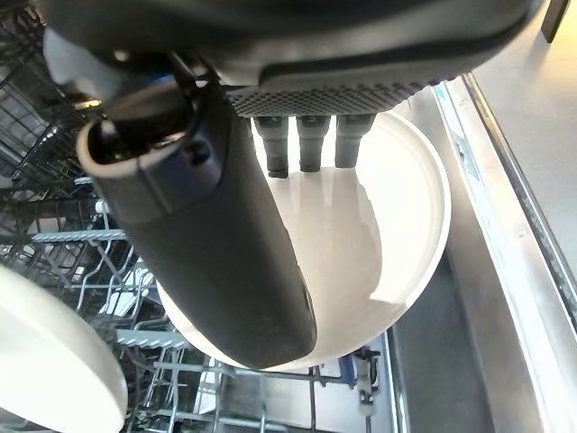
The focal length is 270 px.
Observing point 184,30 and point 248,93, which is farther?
point 248,93

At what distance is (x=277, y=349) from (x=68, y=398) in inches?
8.46

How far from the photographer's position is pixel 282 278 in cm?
8.0

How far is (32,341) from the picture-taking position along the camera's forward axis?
0.598ft

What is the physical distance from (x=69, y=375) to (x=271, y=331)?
19.5 cm

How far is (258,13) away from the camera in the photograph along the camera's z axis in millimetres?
39

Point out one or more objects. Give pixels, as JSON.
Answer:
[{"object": "white plate", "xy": [405, 225]}]

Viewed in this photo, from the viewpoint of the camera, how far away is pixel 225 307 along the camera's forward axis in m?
0.07

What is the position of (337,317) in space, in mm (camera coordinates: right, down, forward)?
(27, 50, 146)

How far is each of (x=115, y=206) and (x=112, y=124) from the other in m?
0.02

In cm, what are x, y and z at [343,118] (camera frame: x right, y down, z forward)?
(2.5, -4.9, 12.4)

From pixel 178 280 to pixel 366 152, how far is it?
0.15 m

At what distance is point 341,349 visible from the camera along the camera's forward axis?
0.14m

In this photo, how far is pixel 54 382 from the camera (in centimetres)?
20.2

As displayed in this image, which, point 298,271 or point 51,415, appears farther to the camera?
point 51,415

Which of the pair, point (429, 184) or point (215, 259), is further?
point (429, 184)

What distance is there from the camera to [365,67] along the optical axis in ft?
0.16

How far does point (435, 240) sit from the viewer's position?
143 millimetres
